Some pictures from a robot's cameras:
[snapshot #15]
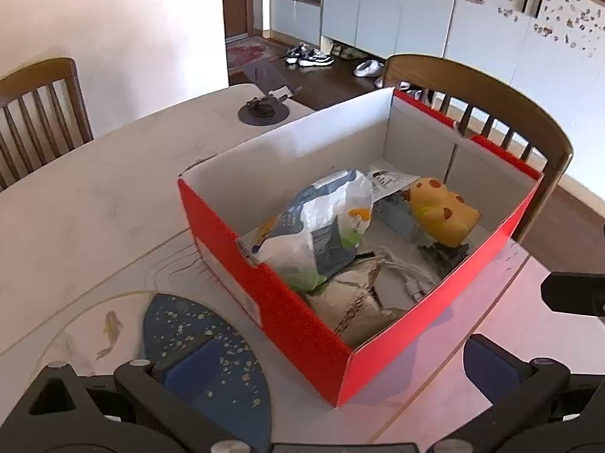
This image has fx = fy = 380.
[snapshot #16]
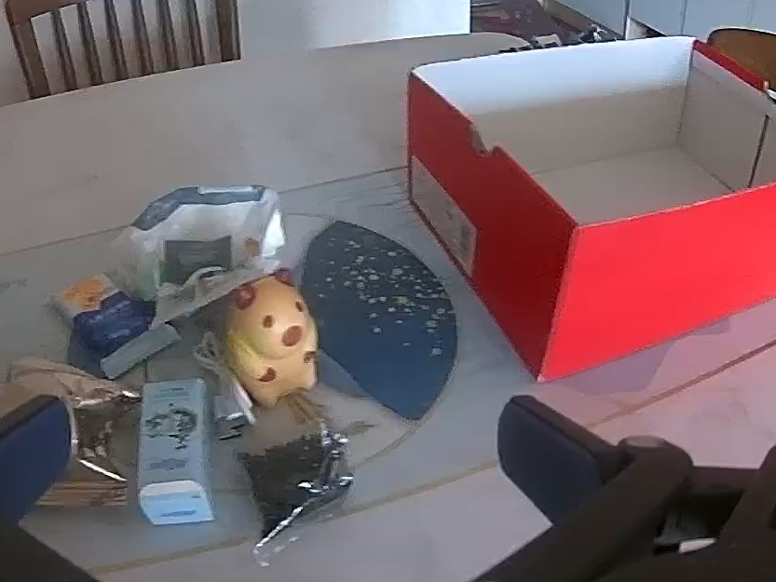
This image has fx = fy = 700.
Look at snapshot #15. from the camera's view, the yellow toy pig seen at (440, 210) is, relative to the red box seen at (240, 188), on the right.
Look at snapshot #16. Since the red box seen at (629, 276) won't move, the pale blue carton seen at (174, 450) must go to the right in the image to meet it.
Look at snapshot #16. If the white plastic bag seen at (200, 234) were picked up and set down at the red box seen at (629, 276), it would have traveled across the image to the right.
